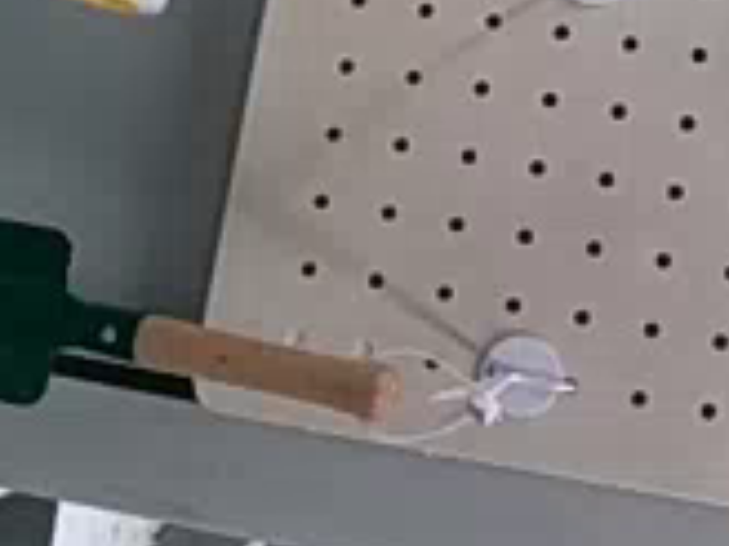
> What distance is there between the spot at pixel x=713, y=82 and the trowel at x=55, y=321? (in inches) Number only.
10.6
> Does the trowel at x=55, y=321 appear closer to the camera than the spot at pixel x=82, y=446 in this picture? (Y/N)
Y.
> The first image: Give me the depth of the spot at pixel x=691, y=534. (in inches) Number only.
16.1
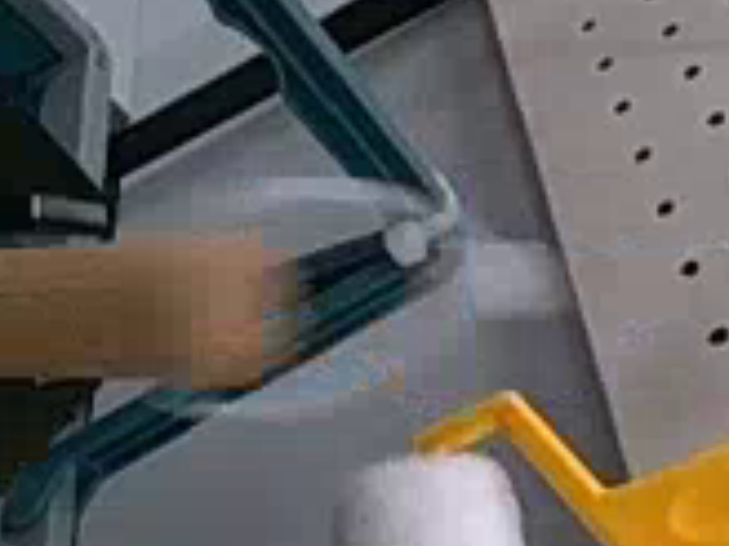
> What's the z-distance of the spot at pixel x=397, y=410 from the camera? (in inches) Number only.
15.1
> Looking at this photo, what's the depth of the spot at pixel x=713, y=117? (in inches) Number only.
13.2
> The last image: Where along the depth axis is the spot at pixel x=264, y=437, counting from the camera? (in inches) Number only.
16.4
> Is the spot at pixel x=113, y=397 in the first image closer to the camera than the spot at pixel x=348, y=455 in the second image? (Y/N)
N.
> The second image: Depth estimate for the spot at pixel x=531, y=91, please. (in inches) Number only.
15.7
